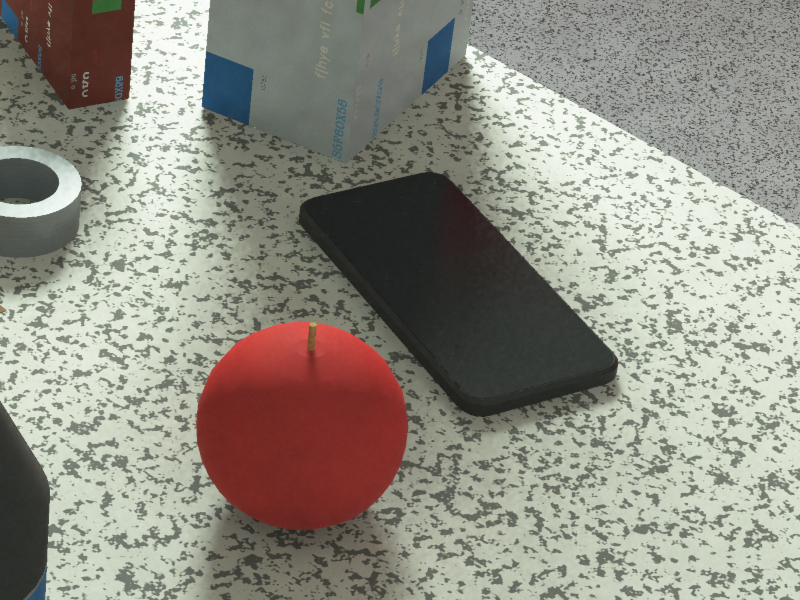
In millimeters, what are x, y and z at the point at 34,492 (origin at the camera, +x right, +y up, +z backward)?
(-100, -52, -836)

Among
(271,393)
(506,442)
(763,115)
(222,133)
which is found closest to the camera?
(271,393)

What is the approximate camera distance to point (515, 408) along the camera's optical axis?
113.5cm

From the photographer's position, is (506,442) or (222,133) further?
(222,133)

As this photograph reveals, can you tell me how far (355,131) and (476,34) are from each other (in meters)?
1.850

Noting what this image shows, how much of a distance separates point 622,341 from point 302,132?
0.563 ft

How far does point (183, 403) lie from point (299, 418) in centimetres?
10.4

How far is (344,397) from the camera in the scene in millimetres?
1031

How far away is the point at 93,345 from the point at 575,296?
192 mm

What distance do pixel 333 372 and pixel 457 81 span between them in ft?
1.018

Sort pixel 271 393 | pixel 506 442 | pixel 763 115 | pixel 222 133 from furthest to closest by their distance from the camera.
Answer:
pixel 763 115 → pixel 222 133 → pixel 506 442 → pixel 271 393

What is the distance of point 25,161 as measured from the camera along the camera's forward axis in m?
1.203

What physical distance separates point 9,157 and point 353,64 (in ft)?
0.467

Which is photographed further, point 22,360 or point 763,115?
point 763,115

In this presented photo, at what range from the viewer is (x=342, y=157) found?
1256 millimetres

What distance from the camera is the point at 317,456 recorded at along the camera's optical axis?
1.027 m

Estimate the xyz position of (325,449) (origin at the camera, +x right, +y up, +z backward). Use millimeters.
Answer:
(-25, -50, -1027)

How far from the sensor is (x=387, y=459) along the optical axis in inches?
41.06

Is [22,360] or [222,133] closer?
[22,360]

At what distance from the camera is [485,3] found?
3141mm

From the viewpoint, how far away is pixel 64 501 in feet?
3.504

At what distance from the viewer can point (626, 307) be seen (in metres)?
1.197

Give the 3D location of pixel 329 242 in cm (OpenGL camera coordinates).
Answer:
(-2.8, 2.2, -119.8)
